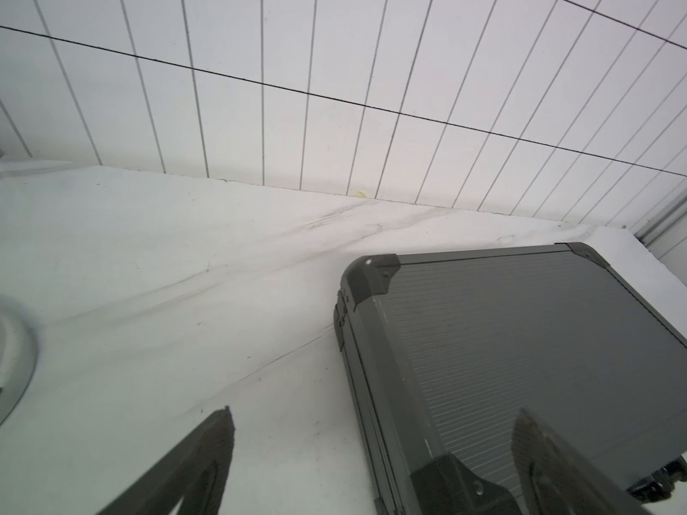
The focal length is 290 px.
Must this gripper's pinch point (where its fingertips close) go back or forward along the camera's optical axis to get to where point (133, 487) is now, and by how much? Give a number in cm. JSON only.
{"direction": "back", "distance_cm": 2.9}

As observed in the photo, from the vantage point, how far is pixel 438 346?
0.208 m

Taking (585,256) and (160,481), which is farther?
(585,256)

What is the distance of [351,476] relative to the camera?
0.230m

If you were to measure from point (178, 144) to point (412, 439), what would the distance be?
17.13 inches

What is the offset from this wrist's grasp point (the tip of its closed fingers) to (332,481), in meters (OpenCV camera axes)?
(-0.013, 0.113, 0.131)

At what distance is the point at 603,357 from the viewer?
224 mm

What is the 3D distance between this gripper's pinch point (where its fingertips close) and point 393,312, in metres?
0.130

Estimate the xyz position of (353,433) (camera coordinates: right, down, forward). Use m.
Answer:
(0.010, 0.143, 0.251)

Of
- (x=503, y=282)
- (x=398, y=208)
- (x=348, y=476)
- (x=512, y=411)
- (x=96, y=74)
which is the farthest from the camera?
(x=398, y=208)

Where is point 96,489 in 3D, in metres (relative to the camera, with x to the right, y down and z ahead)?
(-0.163, 0.144, 0.202)

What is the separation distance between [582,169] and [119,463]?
0.721 metres

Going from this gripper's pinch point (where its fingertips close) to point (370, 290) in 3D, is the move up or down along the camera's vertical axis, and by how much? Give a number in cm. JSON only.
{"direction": "up", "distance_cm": 2.6}

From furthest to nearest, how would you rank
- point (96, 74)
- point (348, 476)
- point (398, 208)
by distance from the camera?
point (398, 208) > point (96, 74) > point (348, 476)

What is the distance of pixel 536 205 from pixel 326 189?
41.0cm

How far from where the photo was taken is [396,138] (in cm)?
43.5

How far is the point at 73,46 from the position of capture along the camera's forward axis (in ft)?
1.094

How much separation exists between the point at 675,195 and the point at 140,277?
3.111ft

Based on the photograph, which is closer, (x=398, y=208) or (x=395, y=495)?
(x=395, y=495)

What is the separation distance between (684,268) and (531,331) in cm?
66.1

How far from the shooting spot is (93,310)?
27.9cm

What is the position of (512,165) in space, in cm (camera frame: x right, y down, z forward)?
(29.4, -14.9, 48.3)

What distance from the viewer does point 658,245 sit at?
60.9 centimetres

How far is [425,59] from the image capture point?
37.0 cm

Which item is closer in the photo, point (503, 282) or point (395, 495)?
point (395, 495)

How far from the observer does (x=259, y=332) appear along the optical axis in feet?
0.970
